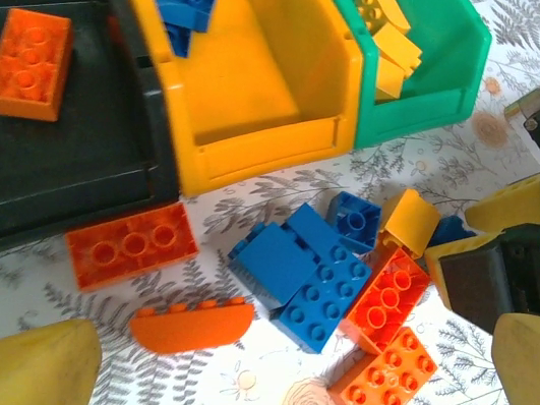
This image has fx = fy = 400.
1. If the photo were flipped upside down, which of the yellow brick near (397, 47) or the blue brick near (353, 217) would end up nearer the bottom edge?
The yellow brick.
2. Pushing a blind up over this picture from the bottom, which disappears first: the yellow brick near (397, 47) or the blue brick near (353, 217)?
The blue brick.
